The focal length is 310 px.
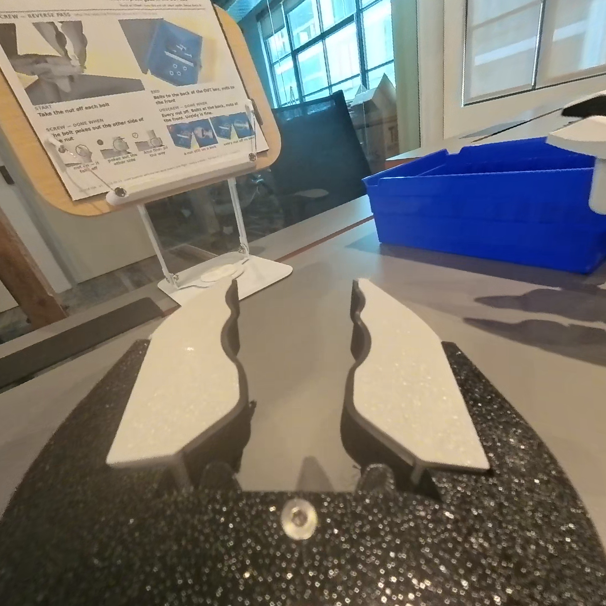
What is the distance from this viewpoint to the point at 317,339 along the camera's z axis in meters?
0.311

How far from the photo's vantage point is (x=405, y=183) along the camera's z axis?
1.339ft

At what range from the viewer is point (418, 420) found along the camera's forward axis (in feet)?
0.231

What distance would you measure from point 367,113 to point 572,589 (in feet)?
15.071

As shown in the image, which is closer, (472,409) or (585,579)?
(585,579)

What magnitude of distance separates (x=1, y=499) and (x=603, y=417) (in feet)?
1.306

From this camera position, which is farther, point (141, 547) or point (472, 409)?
point (472, 409)

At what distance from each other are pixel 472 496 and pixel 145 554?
2.18 inches

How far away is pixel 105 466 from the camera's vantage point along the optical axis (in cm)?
6.0

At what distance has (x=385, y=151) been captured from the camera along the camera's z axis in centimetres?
395.3

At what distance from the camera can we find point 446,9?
3.420 meters

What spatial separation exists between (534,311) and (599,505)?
0.174 m

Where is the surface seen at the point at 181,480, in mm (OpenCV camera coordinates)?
(-25, 37, 64)

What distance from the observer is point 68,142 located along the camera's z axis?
1.178 ft

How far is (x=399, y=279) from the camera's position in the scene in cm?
38.6

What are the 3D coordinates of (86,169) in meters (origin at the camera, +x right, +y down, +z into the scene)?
(-0.261, -0.161, 0.368)

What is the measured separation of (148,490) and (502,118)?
14.935 ft

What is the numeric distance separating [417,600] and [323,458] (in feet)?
0.541

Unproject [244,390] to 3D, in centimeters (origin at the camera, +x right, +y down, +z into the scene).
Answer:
(-1.4, 2.2, 7.6)

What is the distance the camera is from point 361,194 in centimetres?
136.5

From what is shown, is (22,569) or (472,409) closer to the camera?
(22,569)
